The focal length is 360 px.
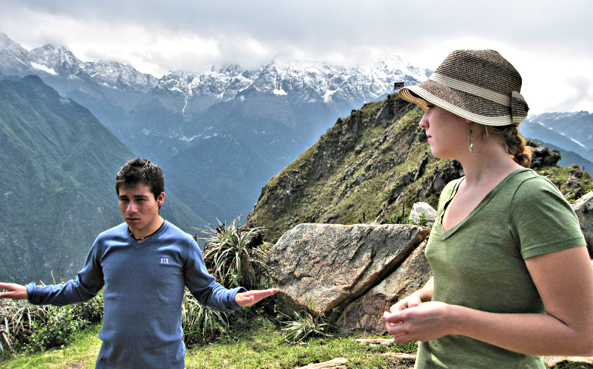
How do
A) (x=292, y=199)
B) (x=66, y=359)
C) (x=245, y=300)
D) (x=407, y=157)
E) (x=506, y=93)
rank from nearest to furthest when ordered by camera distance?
(x=506, y=93) → (x=245, y=300) → (x=66, y=359) → (x=407, y=157) → (x=292, y=199)

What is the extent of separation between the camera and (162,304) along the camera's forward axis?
2.54 metres

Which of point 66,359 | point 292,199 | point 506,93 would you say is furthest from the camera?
point 292,199

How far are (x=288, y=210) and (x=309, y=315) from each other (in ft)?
168

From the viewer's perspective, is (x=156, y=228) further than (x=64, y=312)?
No

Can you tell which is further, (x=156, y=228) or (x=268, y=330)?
(x=268, y=330)

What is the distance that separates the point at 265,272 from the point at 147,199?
16.5 ft

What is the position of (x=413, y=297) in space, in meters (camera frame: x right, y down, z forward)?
(0.57, 0.56, 1.76)

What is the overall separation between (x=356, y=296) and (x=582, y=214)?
4508 mm

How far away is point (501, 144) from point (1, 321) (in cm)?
809

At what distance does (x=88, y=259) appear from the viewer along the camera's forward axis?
8.87 feet

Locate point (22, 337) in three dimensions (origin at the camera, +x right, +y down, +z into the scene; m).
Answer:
(-4.87, 2.73, 6.35)

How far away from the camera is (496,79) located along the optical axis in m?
1.51

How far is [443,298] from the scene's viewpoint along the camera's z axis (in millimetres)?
1599

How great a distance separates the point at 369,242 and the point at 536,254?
5.48 metres

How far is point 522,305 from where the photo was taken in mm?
1321

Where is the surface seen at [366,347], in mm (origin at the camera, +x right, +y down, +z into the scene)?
(1014, 2361, 5145)

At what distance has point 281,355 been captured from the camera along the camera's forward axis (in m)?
5.53

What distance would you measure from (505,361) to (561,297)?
373 millimetres

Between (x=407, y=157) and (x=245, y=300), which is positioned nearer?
(x=245, y=300)

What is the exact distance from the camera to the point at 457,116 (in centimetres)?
154

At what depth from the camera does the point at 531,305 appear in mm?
1316

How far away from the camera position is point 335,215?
44969 mm
